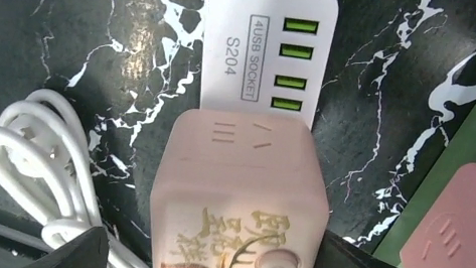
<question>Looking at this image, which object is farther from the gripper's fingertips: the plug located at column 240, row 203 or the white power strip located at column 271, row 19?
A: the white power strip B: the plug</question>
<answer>A</answer>
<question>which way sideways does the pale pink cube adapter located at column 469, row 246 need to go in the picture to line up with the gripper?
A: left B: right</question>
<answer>A</answer>
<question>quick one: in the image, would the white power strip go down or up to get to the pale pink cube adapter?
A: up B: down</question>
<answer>B</answer>
